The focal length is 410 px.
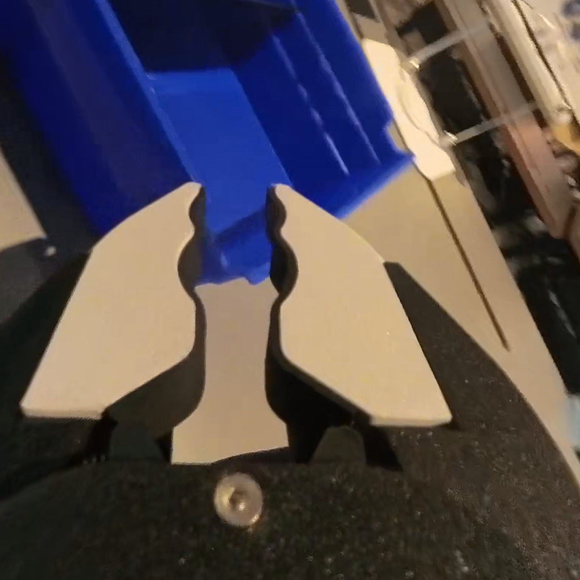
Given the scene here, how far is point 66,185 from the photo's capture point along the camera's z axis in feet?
0.662

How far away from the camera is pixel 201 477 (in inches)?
2.15

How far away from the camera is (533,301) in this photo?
2221mm

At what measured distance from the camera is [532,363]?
699mm

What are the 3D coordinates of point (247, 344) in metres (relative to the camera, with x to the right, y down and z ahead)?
(-0.031, 0.032, 0.279)

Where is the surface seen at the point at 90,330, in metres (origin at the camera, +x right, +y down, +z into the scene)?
(-0.037, 0.007, 0.072)

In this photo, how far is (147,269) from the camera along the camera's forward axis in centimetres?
8.5

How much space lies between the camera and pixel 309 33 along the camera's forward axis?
0.923ft

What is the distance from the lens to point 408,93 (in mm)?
614

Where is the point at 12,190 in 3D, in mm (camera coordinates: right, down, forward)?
(-140, -50, 181)

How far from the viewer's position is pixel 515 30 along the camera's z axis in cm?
54.3

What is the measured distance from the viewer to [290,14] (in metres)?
0.273
